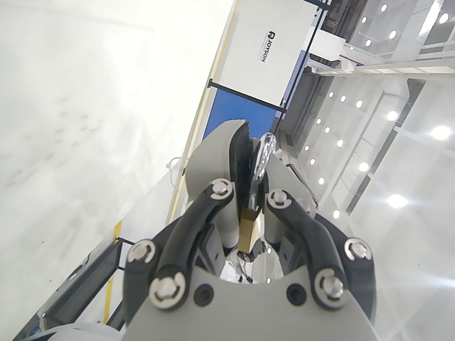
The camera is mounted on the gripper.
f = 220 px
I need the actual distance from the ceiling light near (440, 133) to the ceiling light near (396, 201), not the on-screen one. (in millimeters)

The ceiling light near (440, 133) and the ceiling light near (396, 201) are 2403 millimeters apart.

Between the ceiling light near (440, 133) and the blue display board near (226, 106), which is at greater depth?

As for the ceiling light near (440, 133) and the blue display board near (226, 106), the farther away is the ceiling light.

